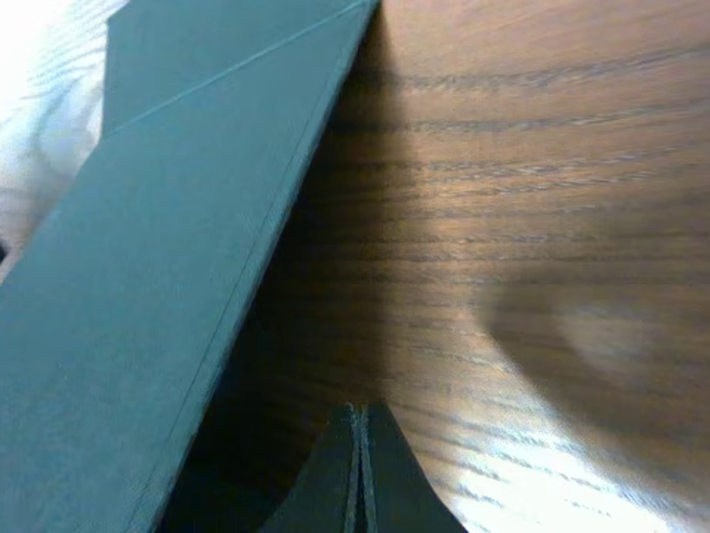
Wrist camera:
**I want to know how far the surface at (528, 317) is from the surface at (111, 200).**
6.8in.

**Checking: how far is the surface at (571, 273) from my camera right now?**
4.4in.

**Distance of the surface at (259, 387) from the lens?**
6.9in.

**Which is farther from the spot the photo was taken from, the surface at (687, 372) or the surface at (528, 317)?**
The surface at (528, 317).

**Along the viewing direction, how far away is the surface at (111, 200)?**
7.9in.

